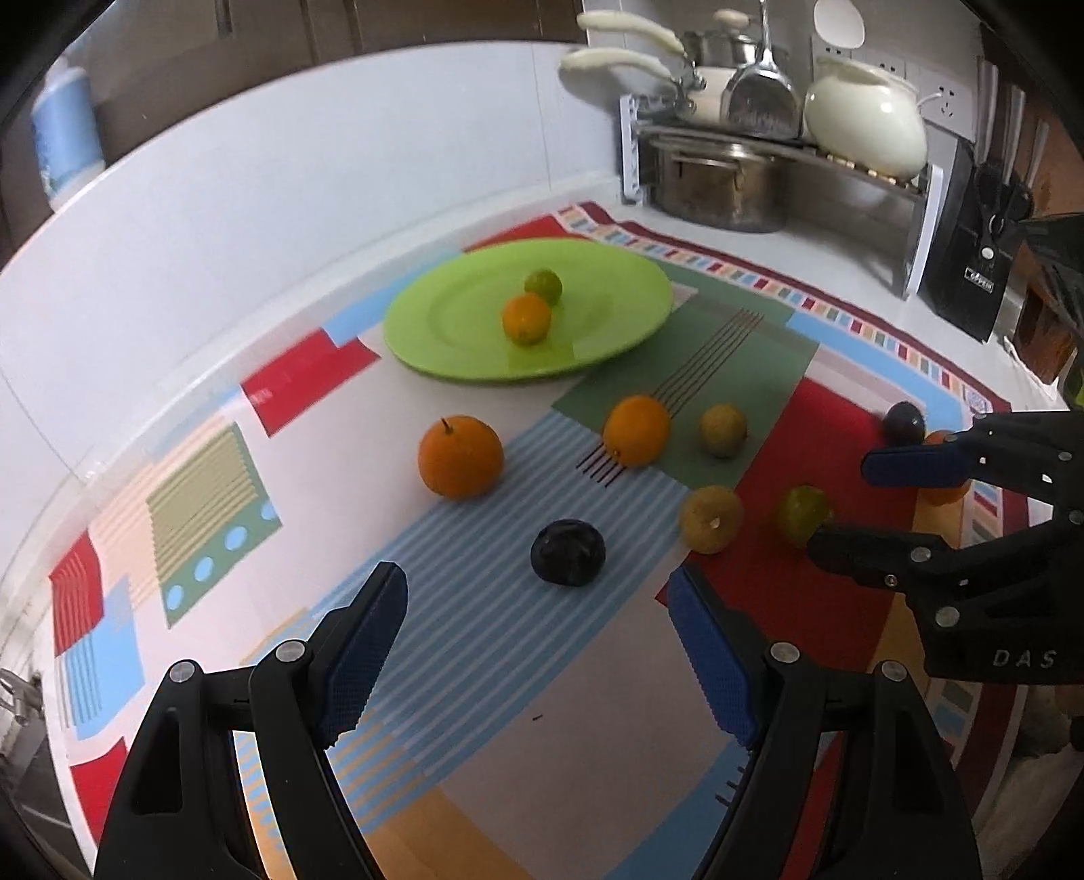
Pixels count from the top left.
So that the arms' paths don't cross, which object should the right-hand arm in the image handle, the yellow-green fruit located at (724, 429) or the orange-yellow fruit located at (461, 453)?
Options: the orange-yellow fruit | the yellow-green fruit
the yellow-green fruit
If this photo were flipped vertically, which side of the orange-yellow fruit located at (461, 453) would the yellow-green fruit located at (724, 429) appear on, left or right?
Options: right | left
right
